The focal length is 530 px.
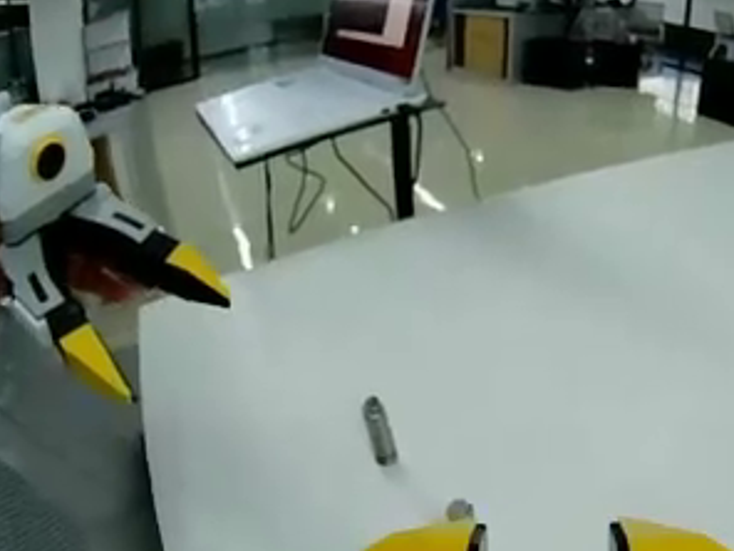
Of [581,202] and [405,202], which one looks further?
[405,202]

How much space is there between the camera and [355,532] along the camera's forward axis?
318 millimetres

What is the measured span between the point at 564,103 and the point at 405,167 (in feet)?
12.067

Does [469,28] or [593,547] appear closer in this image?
[593,547]

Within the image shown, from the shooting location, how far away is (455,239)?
25.31 inches

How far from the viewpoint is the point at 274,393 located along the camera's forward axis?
0.451 m

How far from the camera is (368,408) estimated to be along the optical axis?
1.125 feet

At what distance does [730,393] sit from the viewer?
1.144 feet

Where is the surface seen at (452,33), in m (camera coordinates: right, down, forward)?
(0.715, -2.399, 4.794)

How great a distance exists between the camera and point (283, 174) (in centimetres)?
312.3

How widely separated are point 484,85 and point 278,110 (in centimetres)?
447.0

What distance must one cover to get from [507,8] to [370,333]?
477.0 centimetres

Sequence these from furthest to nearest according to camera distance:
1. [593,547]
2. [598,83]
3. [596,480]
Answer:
[598,83] → [596,480] → [593,547]

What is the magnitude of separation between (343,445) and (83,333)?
8.53 inches

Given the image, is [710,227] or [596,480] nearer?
[596,480]

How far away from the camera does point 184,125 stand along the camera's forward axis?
175.36 inches

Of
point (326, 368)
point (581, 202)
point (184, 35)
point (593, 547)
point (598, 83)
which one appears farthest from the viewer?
point (184, 35)

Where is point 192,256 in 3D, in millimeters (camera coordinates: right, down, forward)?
(-106, -12, 303)

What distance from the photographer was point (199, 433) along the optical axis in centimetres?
42.1

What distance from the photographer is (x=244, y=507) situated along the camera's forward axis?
1.147 ft

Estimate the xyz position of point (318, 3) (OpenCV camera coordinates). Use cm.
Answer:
(-70.9, -291.8, 523.2)

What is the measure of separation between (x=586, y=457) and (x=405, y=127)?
698mm

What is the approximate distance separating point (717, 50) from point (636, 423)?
482.4cm
